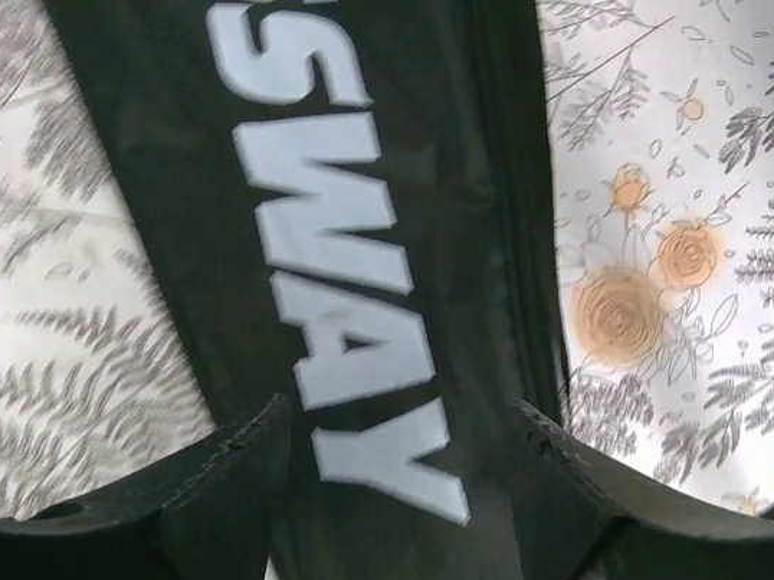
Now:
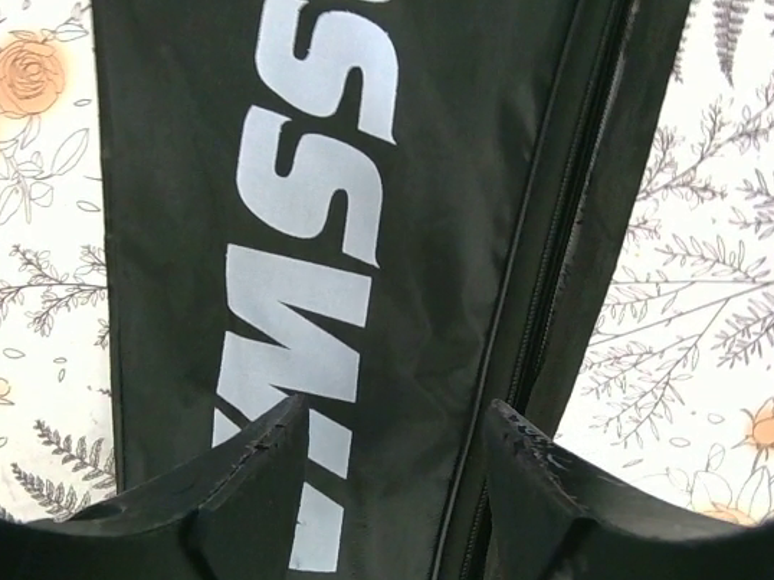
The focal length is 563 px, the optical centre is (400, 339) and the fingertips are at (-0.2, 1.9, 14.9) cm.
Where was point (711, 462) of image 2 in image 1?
[591, 233]
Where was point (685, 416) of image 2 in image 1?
[559, 199]
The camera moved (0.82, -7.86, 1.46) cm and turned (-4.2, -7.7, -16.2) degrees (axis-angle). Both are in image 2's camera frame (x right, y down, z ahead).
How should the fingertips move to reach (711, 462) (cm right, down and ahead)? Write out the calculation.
Match in image 1: (591, 233)
Lens distortion: small
Without the rotation = (591, 233) rotated by (4.2, 7.7, 16.2) degrees = (713, 256)
Shift in y = 256 - 462 = -206 px
Pixels from centre = 256 - 339 = -83 px
Depth = (focal length * move down - pixels from centre * move ahead) / shift = (563 * (-7.86) - (-83) * 1.46) / (-206) = (-4425.18 - (-121.18)) / (-206) = -4304 / (-206) = 20.9 cm
Right of the camera ~ 11.7 cm
Down from the camera ~ 4.6 cm
From the fingertips = (right, down, depth) - fingertips = (11.7, 4.6, 20.9) - (-0.2, 1.9, 14.9) = (11.9, 2.7, 6.0) cm
Would closing now pinch that exact spot? no
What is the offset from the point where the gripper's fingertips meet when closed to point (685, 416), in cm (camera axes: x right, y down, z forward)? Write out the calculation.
Match in image 1: (559, 199)
Lens distortion: small
Without the rotation = (559, 199) rotated by (4.2, 7.7, 16.2) degrees = (690, 211)
Shift in y = 211 - 416 = -205 px
Pixels from centre = 211 - 339 = -128 px
Depth = (focal length * move down - pixels from centre * move ahead) / shift = (563 * (-7.86) - (-128) * 1.46) / (-205) = (-4425.18 - (-186.88)) / (-205) = -4238.3 / (-205) = 20.7 cm
Right of the camera = (x - centre x) * depth / focal length = (685 - 400) * 20.7 / 563 = 10.5 cm
Down from the camera = (y - centre y) * depth / focal length = (416 - 339) * 20.7 / 563 = 2.8 cm
From the fingertips = (right, down, depth) - fingertips = (10.5, 2.8, 20.7) - (-0.2, 1.9, 14.9) = (10.7, 0.9, 5.8) cm
Would closing now pinch that exact spot? no
